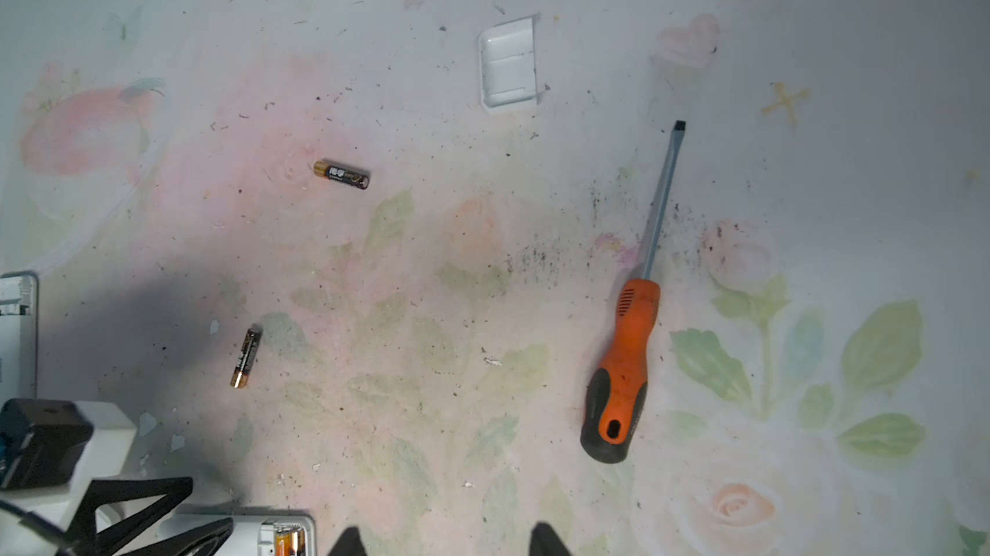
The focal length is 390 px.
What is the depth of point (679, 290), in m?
0.24
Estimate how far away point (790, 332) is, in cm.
22.7
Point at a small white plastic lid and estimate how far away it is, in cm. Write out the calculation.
Location: (508, 61)
Endpoints: (480, 64), (534, 63)
Size in pixels = √((534 - 480)² + (64 - 63)²) = 54 px
Physical size ≈ 3.7 cm
Distance = focal length · physical size / size in pixels = 390 · 3.7 / 54 = 26.7 cm
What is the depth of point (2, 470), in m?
0.19
